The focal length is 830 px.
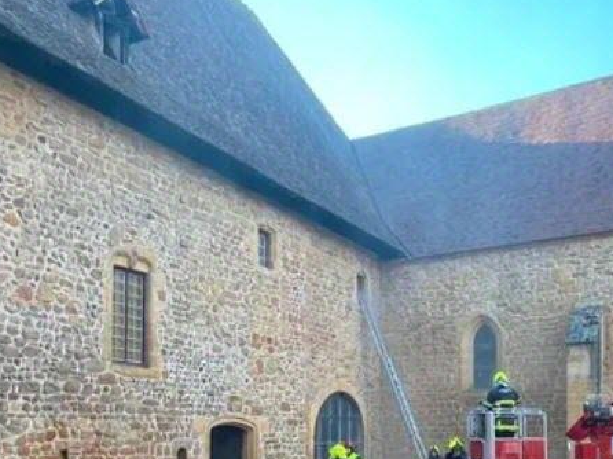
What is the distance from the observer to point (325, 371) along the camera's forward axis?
18.3 meters

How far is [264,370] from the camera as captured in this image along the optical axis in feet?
52.4

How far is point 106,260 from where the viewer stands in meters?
12.3

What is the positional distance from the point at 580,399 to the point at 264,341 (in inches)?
297

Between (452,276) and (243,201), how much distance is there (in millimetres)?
7385

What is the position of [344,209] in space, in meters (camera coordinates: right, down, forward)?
(0.87, -0.43, 19.37)

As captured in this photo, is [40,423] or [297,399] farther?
[297,399]

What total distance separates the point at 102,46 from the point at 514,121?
1429 centimetres

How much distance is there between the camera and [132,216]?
1290cm

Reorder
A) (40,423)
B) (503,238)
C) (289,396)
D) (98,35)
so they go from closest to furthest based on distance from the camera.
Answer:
(40,423), (98,35), (289,396), (503,238)

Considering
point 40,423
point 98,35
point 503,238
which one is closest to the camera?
point 40,423

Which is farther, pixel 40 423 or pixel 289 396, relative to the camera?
pixel 289 396

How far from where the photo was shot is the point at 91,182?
12.2m

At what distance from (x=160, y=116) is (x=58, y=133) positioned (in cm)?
188

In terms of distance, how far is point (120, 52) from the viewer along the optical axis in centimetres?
1345

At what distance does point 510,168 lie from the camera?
22.4m

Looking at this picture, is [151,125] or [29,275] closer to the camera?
[29,275]

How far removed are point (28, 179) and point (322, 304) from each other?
8796 mm

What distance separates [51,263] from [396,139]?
16460 millimetres

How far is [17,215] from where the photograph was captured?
35.6ft

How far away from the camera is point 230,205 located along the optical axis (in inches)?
607

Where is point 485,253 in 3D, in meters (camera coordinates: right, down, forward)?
(4.46, 0.64, 20.73)

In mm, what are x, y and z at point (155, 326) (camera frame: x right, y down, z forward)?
(-2415, 1564, 13089)
